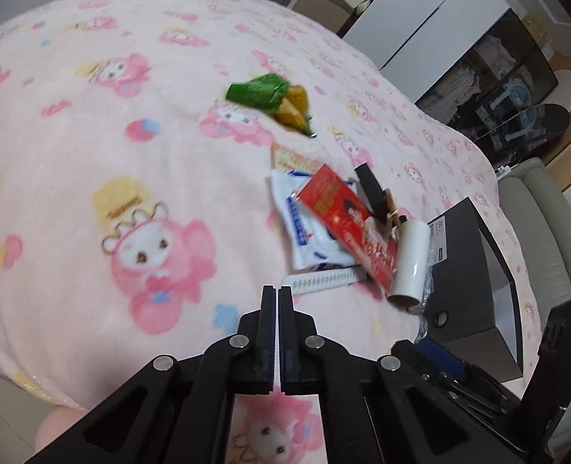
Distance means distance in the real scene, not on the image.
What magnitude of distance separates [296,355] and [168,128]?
0.204m

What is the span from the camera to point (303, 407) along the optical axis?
141 mm

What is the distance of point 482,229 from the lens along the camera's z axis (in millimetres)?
342

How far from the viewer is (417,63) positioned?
4.396 ft

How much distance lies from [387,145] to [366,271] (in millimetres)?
337

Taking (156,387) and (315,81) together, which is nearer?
(156,387)

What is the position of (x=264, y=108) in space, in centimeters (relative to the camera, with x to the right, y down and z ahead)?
(-2.4, -15.3, 27.5)

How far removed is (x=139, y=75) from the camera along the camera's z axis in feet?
0.620

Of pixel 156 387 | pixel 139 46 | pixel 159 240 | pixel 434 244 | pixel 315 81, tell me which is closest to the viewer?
pixel 156 387

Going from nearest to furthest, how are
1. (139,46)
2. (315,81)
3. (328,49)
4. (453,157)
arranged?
(139,46) < (315,81) < (328,49) < (453,157)

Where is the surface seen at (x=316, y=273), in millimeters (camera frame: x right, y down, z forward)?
(26, 35, 206)

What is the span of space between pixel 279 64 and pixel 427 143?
0.676 m

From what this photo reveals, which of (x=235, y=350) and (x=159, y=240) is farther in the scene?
(x=159, y=240)

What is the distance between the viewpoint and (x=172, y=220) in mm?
153

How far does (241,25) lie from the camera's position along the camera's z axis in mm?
426

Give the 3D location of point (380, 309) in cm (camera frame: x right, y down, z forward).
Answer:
(10.0, 8.1, 23.1)

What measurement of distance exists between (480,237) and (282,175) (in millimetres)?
285

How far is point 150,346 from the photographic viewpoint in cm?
11.0

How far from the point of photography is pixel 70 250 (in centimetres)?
10.0

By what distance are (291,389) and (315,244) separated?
0.149m

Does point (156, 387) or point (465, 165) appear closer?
point (156, 387)

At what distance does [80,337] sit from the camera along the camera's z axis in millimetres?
86

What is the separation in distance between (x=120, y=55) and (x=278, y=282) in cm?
31.9
